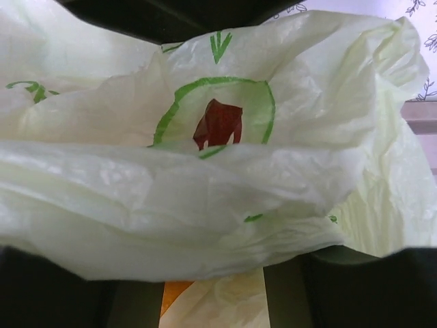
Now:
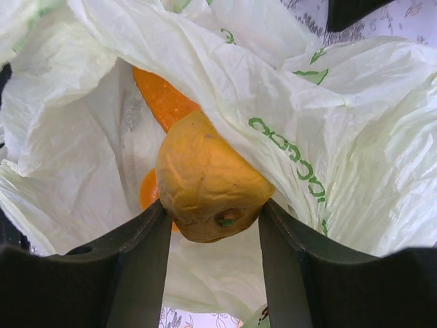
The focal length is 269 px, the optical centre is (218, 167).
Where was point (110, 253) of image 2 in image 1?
on the gripper
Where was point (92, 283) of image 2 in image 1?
on the gripper
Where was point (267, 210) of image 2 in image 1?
on the gripper
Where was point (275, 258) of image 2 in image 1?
on the gripper
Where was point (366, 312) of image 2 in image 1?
on the gripper
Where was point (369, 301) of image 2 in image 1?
on the gripper
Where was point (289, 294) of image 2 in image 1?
on the gripper
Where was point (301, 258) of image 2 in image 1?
on the gripper
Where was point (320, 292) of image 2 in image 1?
on the gripper
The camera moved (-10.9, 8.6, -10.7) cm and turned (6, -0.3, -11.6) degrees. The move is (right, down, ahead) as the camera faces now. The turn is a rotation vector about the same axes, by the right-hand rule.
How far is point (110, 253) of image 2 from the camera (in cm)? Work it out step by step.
Match in image 1: it moves with the camera, so can't triangulate
Estimated depth ~ 6.9 cm
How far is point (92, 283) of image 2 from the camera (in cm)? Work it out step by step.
Match in image 1: it moves with the camera, so can't triangulate
Estimated depth ~ 5.2 cm
